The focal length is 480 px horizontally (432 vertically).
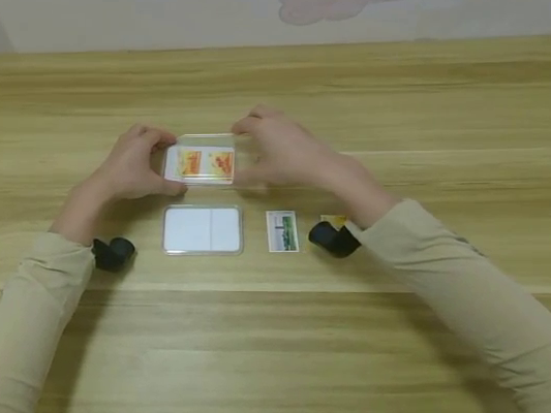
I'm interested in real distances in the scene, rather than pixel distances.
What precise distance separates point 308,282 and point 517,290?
0.568ft

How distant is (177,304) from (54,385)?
13.4 cm

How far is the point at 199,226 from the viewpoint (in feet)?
1.638

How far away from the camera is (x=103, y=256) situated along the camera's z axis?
446 mm

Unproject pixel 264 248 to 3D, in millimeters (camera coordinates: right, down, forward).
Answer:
(-12, 47, 503)

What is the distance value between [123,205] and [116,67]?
211mm

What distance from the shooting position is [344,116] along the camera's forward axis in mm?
589

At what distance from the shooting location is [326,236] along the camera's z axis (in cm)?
46.9

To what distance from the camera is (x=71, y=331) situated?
445 mm

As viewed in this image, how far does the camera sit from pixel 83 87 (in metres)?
0.561

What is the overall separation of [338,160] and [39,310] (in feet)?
0.899

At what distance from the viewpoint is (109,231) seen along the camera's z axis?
0.486 m

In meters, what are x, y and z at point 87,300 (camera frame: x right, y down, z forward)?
(-0.180, 0.102, 0.453)

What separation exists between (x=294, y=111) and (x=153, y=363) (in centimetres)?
34.5

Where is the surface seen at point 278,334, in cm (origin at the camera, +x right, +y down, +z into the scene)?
(0.0, 12.8, 46.4)

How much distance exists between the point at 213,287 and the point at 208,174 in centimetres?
13.5

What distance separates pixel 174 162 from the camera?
1.733ft

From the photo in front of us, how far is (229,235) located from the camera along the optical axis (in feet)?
1.638
